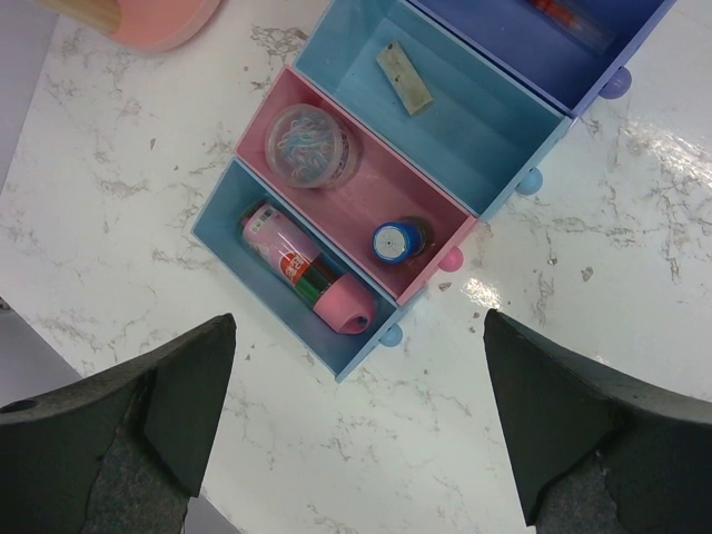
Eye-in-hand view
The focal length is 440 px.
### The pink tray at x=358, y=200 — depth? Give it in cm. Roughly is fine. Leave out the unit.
36

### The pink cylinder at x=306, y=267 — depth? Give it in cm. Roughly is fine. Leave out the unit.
34

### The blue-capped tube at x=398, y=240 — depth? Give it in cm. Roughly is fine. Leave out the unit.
29

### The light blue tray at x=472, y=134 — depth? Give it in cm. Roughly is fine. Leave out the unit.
33

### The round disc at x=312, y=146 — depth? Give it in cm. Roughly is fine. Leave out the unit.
32

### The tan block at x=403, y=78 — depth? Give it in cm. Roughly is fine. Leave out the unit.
33

